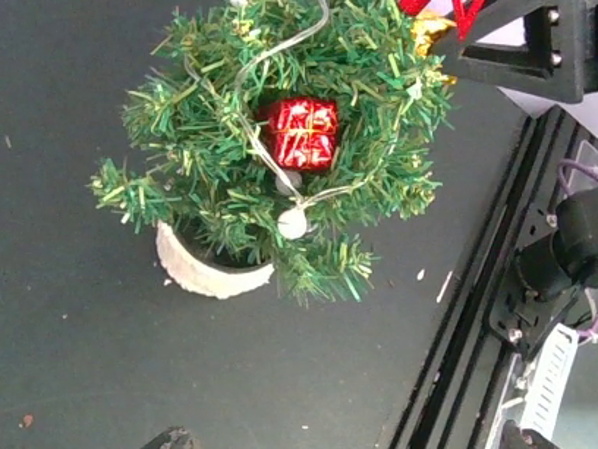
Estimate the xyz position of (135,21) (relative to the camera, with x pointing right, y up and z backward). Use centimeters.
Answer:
(-15.6, 19.4, -57.9)

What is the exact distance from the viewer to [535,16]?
11.41 inches

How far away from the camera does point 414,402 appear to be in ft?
1.70

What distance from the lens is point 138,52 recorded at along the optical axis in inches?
22.22

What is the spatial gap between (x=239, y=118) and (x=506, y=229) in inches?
18.58

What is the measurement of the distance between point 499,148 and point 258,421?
470 mm

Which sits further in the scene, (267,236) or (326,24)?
(267,236)

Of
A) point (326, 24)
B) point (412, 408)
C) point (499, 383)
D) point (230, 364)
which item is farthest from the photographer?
point (499, 383)

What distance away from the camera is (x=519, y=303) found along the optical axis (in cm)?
60.2

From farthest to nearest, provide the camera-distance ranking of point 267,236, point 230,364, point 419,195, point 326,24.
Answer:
1. point 230,364
2. point 267,236
3. point 419,195
4. point 326,24

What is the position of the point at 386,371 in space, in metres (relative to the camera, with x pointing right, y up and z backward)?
(0.080, -0.135, -0.517)

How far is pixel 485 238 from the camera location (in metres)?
0.64

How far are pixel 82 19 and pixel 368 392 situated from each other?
42.7 cm

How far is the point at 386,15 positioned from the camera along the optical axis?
0.881ft

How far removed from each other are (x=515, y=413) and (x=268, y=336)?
26.4 centimetres

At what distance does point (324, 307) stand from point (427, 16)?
0.31 meters

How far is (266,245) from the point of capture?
1.171 ft

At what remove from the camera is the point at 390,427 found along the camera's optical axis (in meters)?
0.49

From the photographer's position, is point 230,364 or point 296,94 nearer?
point 296,94

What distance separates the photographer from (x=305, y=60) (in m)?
0.29

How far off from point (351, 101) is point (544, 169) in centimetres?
53.6

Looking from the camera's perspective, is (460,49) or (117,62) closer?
(460,49)

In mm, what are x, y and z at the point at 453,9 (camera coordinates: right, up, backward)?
(74, 103, -276)
